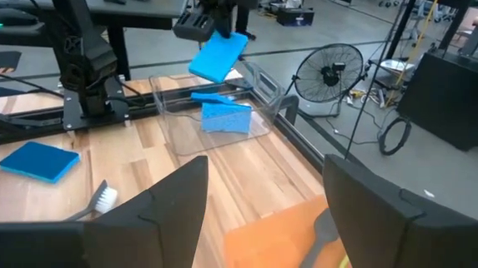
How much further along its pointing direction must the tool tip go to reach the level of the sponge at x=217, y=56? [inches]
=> 14.6 in
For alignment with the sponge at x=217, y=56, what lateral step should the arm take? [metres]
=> left: 0.054 m
